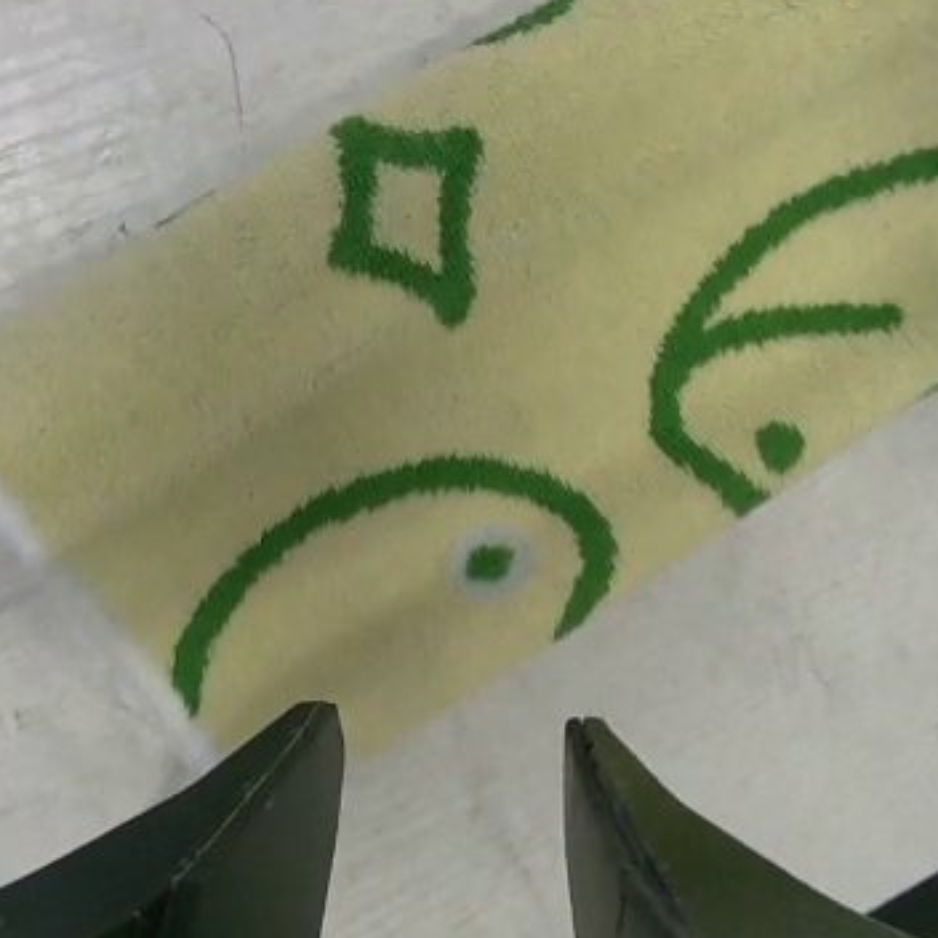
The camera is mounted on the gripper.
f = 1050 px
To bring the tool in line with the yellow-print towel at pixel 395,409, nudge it left.
